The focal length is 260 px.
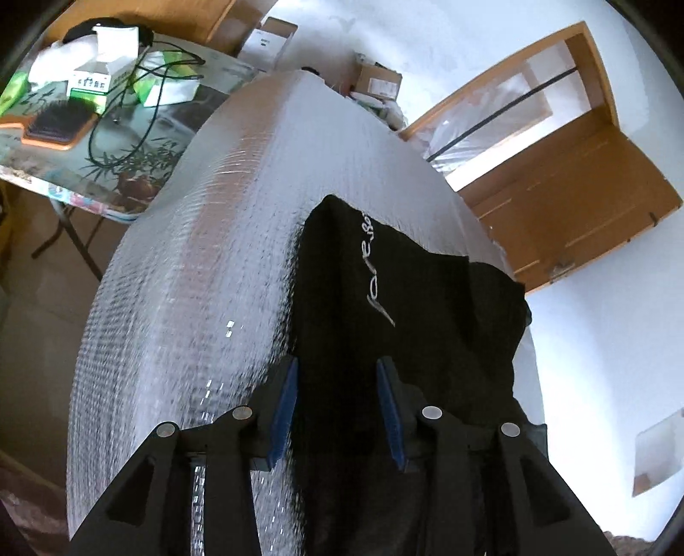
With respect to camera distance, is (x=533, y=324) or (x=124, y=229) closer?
(x=124, y=229)

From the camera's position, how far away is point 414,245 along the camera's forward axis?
24.3cm

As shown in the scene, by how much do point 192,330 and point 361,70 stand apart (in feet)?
4.17

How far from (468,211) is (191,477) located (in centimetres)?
72.4

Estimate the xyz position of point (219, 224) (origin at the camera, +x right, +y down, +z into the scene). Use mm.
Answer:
(-70, -40, 138)

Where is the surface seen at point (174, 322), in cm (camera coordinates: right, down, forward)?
(-7.8, 1.3, 10.5)

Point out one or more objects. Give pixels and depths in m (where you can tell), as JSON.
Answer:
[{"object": "wooden door", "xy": [576, 205]}, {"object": "black garment", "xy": [410, 299], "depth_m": 0.198}, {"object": "silver quilted mat", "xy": [205, 299], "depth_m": 0.117}, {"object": "cluttered side table", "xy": [128, 170]}]

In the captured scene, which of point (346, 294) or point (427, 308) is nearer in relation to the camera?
point (346, 294)

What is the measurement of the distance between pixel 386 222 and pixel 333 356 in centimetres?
16.7

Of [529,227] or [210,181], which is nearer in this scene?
[210,181]

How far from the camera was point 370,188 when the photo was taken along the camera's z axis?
26.5 cm

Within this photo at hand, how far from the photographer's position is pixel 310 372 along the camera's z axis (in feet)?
0.41

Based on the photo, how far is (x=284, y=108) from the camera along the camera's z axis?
23.2 centimetres

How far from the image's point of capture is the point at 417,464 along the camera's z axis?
6.8 centimetres

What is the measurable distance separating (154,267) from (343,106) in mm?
384

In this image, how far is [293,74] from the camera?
1.031ft

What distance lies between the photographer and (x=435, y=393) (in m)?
0.18

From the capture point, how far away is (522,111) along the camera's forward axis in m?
1.22
